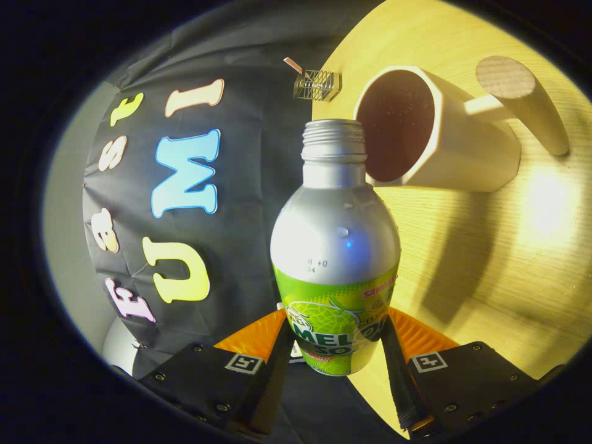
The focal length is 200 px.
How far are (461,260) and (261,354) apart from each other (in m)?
0.197

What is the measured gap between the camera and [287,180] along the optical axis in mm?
700

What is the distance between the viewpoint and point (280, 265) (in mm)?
85

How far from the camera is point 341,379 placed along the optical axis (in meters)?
0.618

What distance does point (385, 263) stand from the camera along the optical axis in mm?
75

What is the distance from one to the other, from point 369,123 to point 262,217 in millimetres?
604

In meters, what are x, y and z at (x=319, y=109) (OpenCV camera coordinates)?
(0.052, -0.412, 0.550)

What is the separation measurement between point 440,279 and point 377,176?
0.165m

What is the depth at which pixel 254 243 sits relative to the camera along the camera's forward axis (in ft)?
2.324

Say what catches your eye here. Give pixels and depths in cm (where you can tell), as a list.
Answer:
- bottle (335, 246): 7.2 cm
- counter (523, 259)
- cup (437, 132)

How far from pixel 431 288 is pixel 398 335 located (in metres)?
0.143

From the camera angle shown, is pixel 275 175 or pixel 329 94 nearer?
pixel 329 94

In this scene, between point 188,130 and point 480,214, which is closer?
point 480,214

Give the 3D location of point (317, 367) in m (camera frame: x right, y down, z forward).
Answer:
(0.008, 0.126, 0.116)

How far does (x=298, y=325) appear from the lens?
0.322 ft

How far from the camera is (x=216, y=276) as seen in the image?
0.703 m

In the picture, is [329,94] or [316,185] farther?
[329,94]

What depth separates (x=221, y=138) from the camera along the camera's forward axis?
25.56 inches
